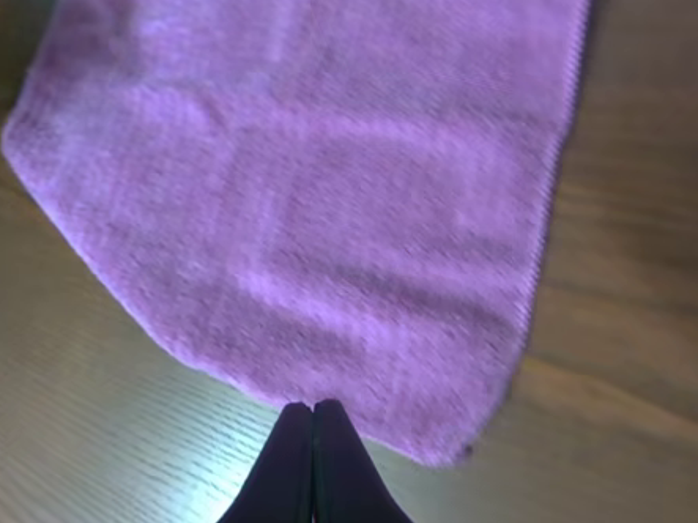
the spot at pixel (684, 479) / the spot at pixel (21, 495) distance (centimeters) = 31.7
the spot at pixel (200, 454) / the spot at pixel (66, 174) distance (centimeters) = 17.5
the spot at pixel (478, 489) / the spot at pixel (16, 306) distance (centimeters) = 27.0
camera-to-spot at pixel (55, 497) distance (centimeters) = 26.6
